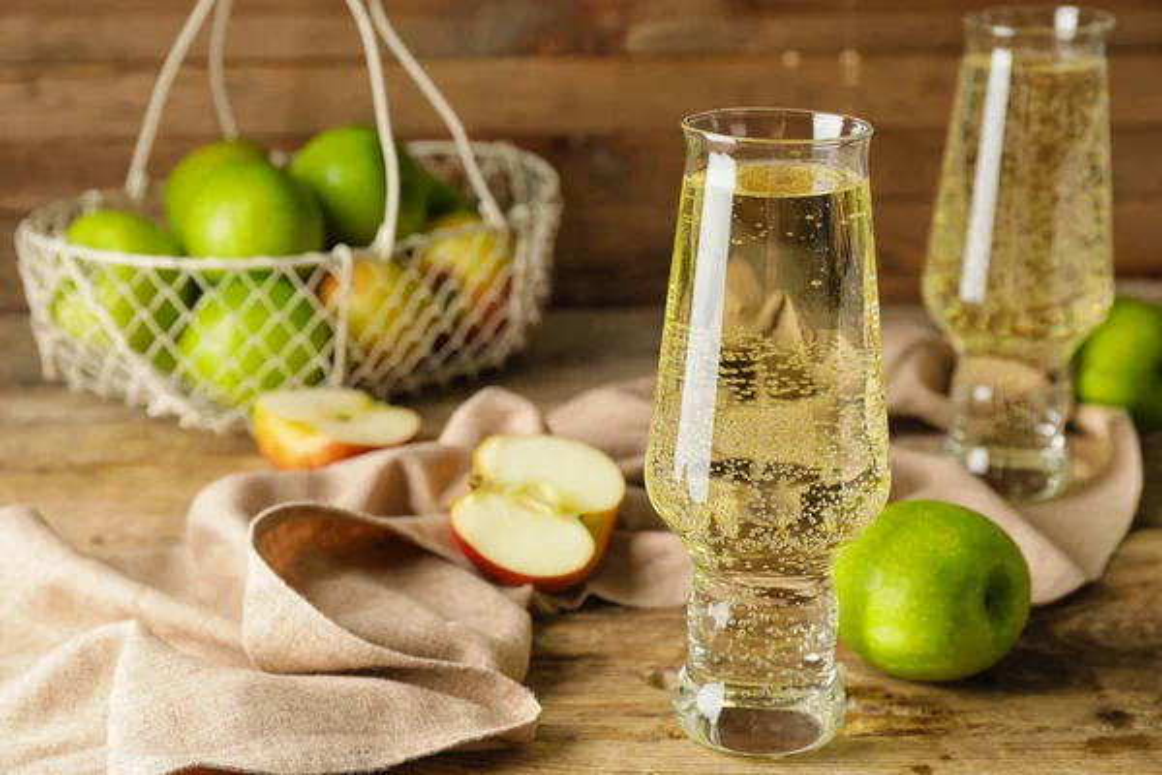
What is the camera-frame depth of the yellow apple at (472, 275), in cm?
125.0
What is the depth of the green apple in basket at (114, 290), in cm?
121.4
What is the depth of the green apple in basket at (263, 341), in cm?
119.8
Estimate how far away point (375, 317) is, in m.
1.220
